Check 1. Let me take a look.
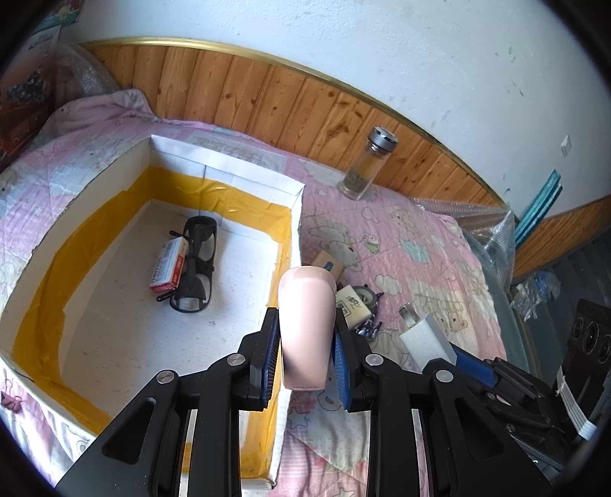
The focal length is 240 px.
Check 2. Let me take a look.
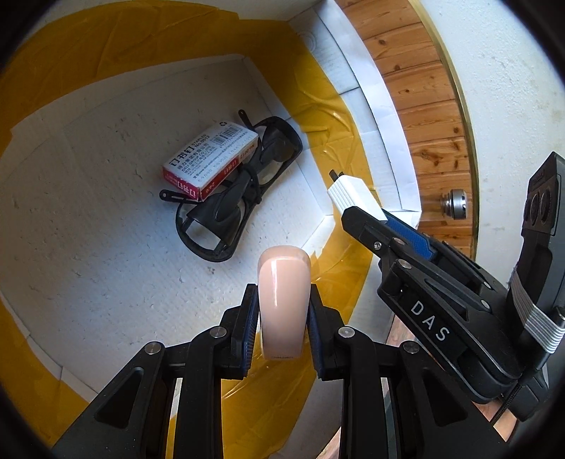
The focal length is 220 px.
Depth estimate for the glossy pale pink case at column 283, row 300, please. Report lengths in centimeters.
9.1 cm

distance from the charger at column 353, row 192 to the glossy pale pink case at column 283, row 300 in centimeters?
9.5 cm

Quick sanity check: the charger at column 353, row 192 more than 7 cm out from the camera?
Yep

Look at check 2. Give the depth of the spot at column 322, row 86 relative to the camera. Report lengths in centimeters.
15.9 cm

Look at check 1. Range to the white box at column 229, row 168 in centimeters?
26.7 cm

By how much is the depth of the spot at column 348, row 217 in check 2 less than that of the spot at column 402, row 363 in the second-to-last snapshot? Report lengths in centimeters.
17.6 cm

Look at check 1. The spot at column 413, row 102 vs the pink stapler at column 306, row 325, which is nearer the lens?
The pink stapler at column 306, row 325

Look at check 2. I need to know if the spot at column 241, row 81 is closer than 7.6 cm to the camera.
Nope

